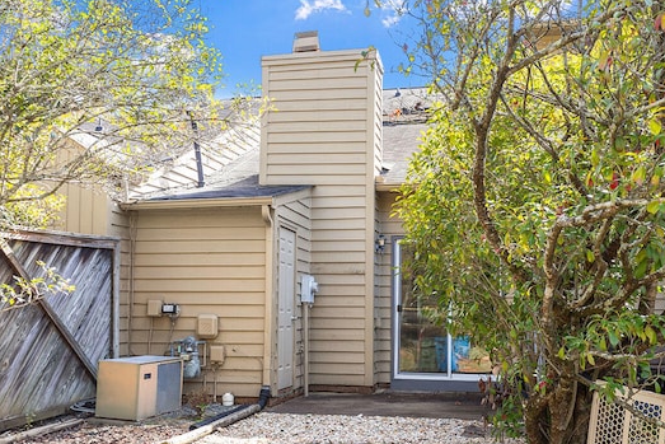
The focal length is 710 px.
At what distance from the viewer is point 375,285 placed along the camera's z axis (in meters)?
9.10

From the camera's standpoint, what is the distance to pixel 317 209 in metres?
9.19

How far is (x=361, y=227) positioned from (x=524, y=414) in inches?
187

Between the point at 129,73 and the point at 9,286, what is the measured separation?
2.21 metres

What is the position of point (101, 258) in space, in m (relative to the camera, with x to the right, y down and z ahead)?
(-2.48, 0.40, 7.63)

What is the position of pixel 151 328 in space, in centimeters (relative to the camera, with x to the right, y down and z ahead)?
(-207, 123, 815)

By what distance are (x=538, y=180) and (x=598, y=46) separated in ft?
3.94

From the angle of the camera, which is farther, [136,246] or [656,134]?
[136,246]

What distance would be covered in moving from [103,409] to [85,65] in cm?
350

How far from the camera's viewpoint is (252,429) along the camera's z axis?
6478mm

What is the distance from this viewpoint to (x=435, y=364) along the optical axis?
9006 mm

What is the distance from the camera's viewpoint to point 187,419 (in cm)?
693

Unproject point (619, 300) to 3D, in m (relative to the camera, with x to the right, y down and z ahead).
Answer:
(1.51, 0.41, 3.73)

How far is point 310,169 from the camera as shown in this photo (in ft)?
30.3

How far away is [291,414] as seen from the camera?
726 cm

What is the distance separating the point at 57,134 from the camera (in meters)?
5.23

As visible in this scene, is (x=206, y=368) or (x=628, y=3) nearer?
(x=628, y=3)

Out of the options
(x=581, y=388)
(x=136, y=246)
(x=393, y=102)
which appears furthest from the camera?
(x=393, y=102)

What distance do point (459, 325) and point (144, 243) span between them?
4499 millimetres

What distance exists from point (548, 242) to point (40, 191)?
16.7 ft

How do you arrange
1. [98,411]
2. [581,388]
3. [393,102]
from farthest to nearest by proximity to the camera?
1. [393,102]
2. [98,411]
3. [581,388]

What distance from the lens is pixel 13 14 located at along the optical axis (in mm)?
4581

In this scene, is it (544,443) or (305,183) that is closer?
(544,443)
